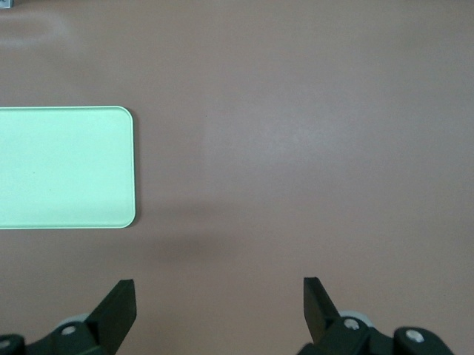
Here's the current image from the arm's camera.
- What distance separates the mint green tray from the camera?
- 24.8 inches
